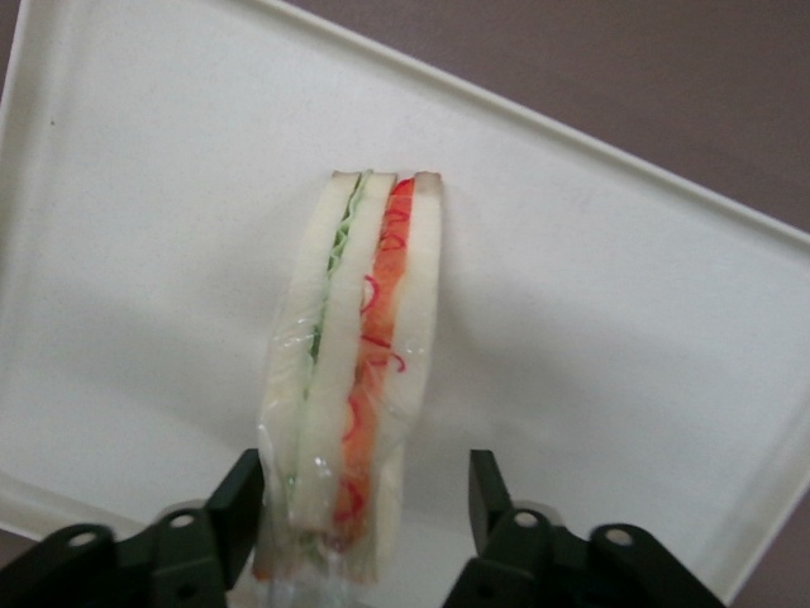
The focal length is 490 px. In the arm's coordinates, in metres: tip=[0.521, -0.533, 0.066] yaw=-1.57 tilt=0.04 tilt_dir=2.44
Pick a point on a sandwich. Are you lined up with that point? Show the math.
Sandwich: pixel (358, 366)
Going straight down, the gripper lands at: (372, 467)
Gap right in the image ≈ -0.002 m
Gap up in the image ≈ 0.038 m
Image right, in the arm's axes = (cos(yaw), sin(yaw)) = (cos(-1.57), sin(-1.57)) = (0.001, -1.000)
Image up, in the arm's axes = (-sin(yaw), cos(yaw)) = (1.000, 0.001)
Move = gap right × image right + gap up × image up = -0.002 × (0.001, -1.000) + 0.038 × (1.000, 0.001) = (0.038, 0.002) m
Target = tip + move = (0.521, -0.533) + (0.038, 0.002) = (0.559, -0.531) m
Length of the move = √(0.038² + 0.002²) = 0.038 m
Lined up (within 0.02 m)? 0.038 ≥ 0.02, so no
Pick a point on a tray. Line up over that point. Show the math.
Tray: pixel (609, 329)
Going straight down, the gripper lands at: (372, 467)
Gap right in the image ≈ 0.100 m
Gap up in the image ≈ 0.031 m
Image right, in the arm's axes = (cos(yaw), sin(yaw)) = (cos(-1.57), sin(-1.57)) = (0.001, -1.000)
Image up, in the arm's axes = (-sin(yaw), cos(yaw)) = (1.000, 0.001)
Move = gap right × image right + gap up × image up = 0.100 × (0.001, -1.000) + 0.031 × (1.000, 0.001) = (0.031, -0.100) m
Target = tip + move = (0.521, -0.533) + (0.031, -0.100) = (0.552, -0.633) m
Length of the move = √(0.031² + (-0.100)²) = 0.105 m
Lined up to begin with (within 0.02 m)? 0.105 ≥ 0.02, so no
